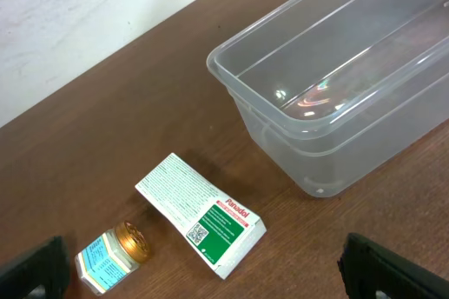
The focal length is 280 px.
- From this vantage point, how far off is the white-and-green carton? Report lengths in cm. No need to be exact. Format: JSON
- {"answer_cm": 21}
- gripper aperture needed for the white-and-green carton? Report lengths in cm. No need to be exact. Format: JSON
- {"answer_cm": 5}
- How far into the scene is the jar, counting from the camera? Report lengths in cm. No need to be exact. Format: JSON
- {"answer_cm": 22}
